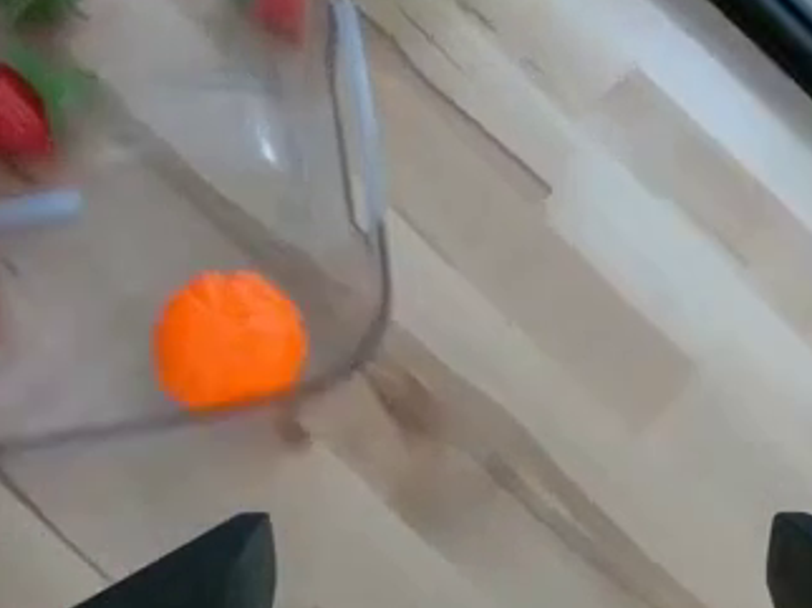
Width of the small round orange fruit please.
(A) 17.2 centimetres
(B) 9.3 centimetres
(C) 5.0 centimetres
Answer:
C
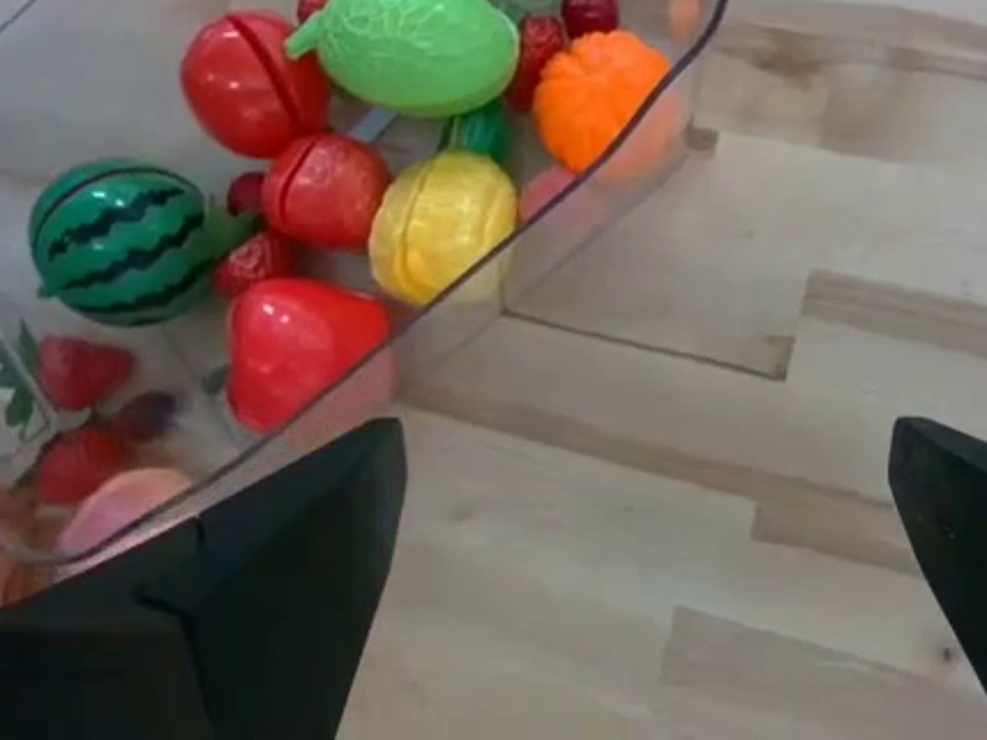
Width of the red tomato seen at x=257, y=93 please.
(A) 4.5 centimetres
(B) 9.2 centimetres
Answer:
A
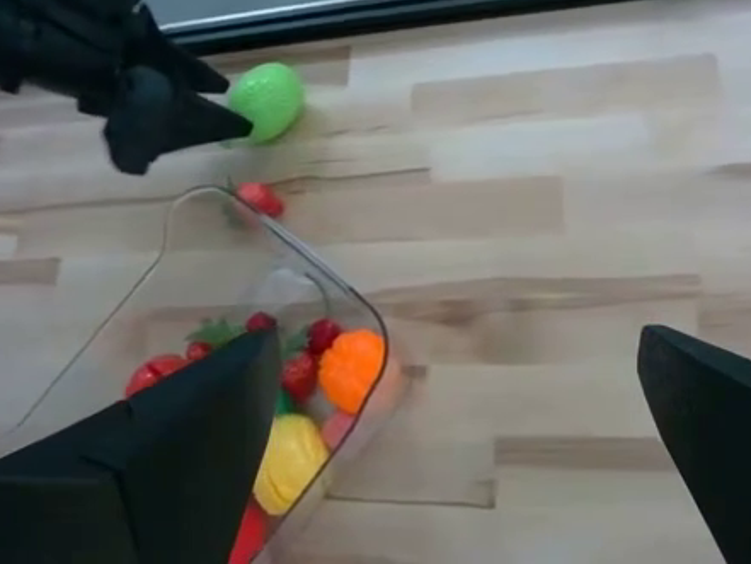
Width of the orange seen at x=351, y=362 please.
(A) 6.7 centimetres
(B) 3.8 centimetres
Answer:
B
